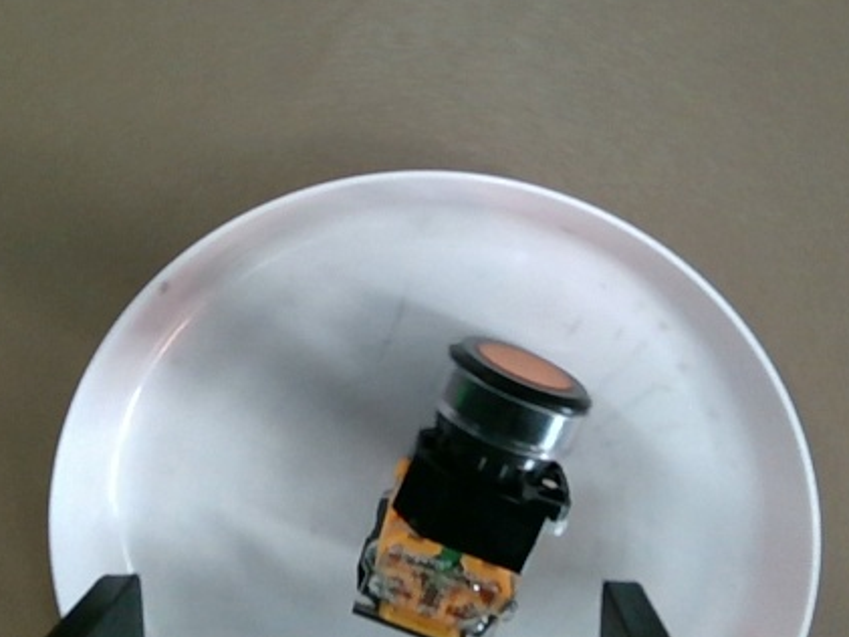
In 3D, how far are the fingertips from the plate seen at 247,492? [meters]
roughly 0.056m
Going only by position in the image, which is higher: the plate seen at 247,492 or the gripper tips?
the plate seen at 247,492
